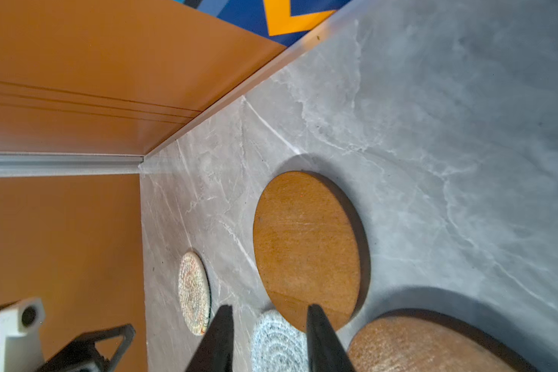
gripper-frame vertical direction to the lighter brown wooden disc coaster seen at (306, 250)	down
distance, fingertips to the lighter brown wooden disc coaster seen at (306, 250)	0.092m
